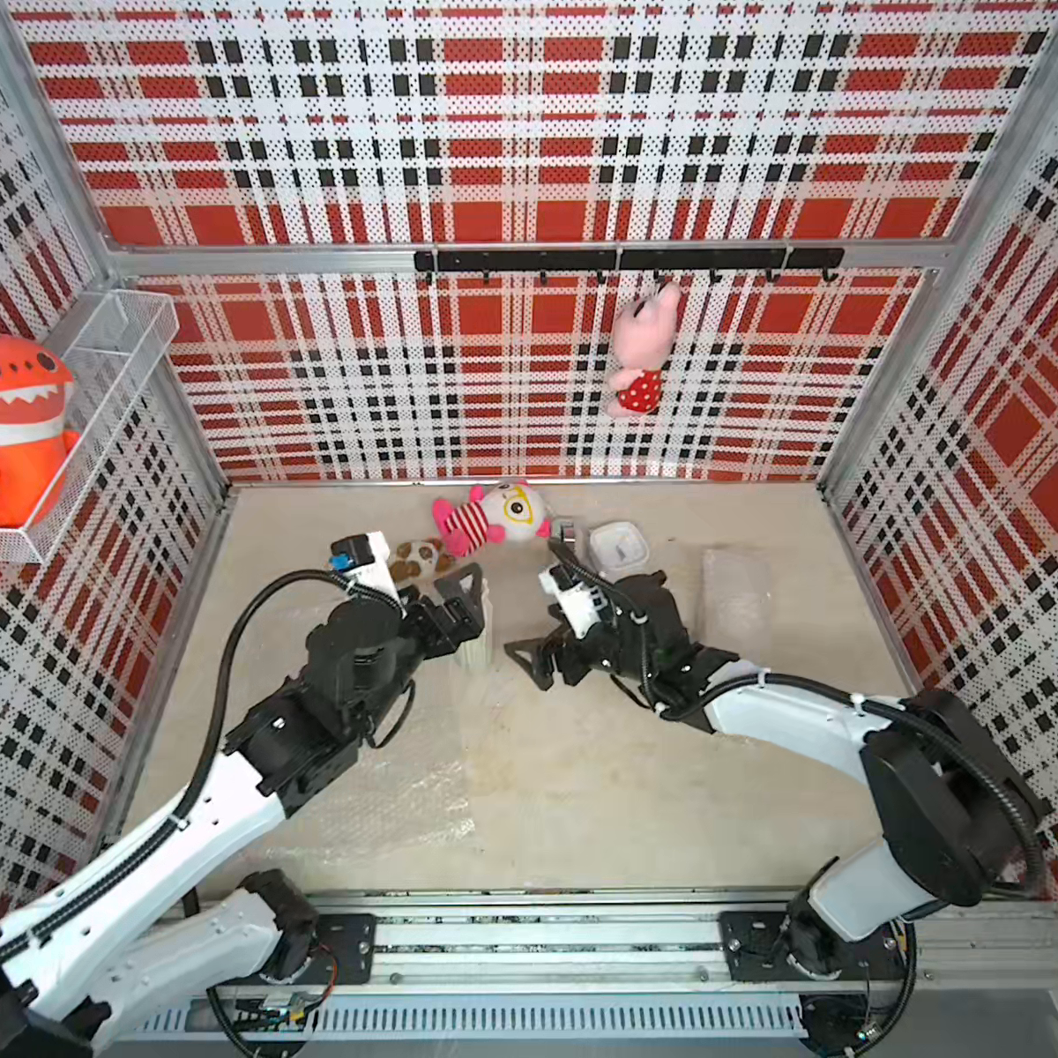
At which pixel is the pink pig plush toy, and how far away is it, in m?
(644, 331), 0.926 m
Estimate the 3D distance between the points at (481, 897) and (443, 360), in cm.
80.3
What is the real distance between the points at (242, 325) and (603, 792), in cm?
88.3
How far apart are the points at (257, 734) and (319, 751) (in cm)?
5.3
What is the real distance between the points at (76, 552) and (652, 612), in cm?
75.5
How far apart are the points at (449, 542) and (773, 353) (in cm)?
62.6
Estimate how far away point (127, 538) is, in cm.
99.0
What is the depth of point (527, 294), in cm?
98.5
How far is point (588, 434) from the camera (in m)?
1.225
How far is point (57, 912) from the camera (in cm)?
41.3
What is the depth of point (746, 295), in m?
0.988
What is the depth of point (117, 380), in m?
0.775
